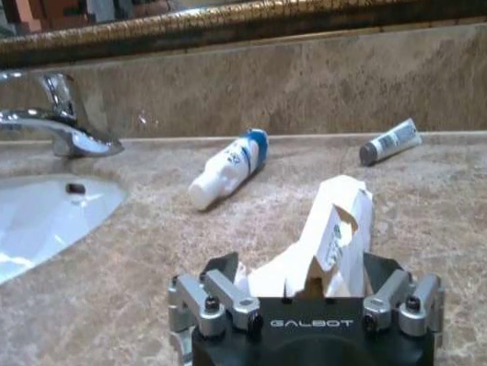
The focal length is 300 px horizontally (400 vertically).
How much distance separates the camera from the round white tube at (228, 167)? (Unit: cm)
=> approximately 35.8 centimeters
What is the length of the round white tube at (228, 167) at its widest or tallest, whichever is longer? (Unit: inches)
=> approximately 5.3 inches
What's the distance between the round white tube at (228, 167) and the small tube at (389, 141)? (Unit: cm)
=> approximately 21.9 centimeters
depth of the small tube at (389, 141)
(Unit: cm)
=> approximately 41.2 centimeters
